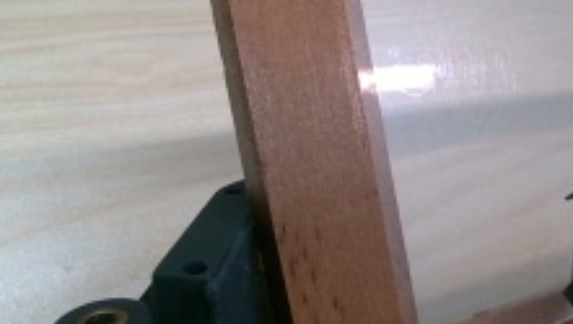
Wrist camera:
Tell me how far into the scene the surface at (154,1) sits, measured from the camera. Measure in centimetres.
20.4 cm
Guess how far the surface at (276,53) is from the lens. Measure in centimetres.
7.8 cm
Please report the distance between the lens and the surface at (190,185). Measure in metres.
0.163 m
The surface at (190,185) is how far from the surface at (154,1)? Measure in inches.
3.0 in
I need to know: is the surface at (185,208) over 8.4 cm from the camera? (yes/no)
yes
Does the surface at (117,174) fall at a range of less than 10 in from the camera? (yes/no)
yes
